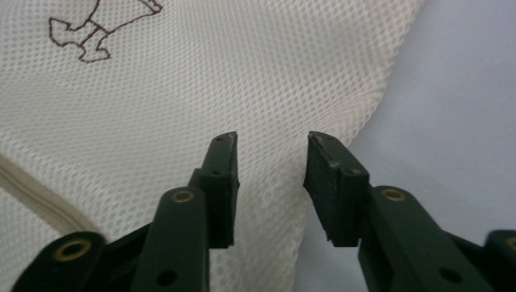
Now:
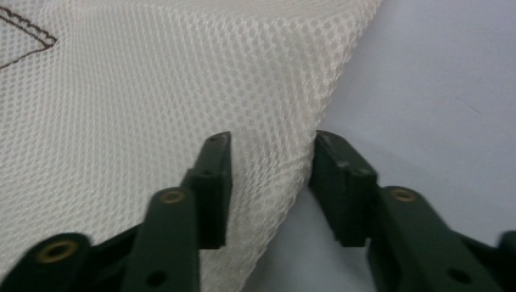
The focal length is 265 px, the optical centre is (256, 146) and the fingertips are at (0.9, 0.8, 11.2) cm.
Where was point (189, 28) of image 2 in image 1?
[269, 3]
